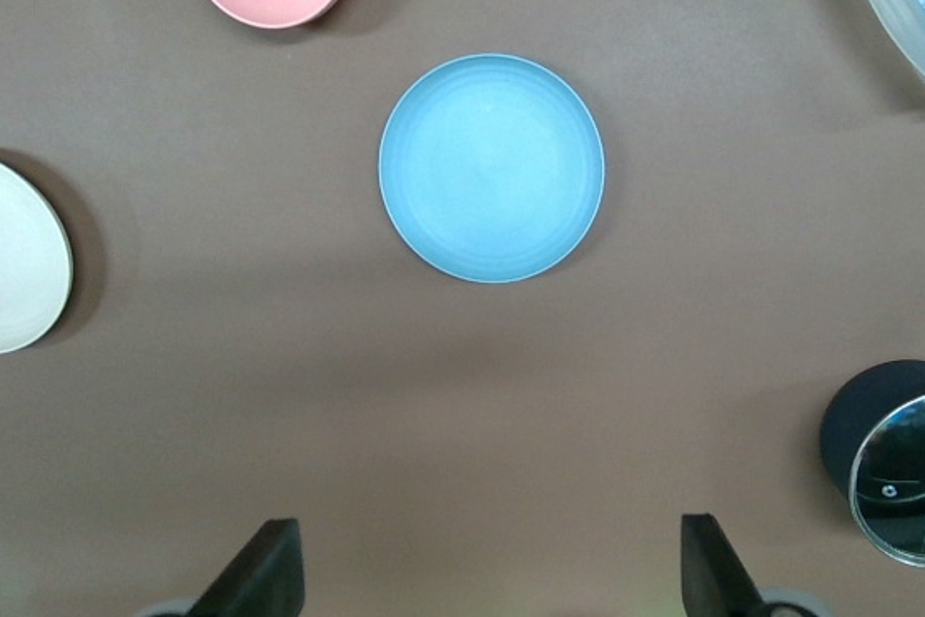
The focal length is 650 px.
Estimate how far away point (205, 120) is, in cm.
59.1
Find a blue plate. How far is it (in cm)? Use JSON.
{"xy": [493, 167], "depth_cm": 58.6}
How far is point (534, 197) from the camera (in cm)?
59.0
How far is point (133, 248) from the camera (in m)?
0.621
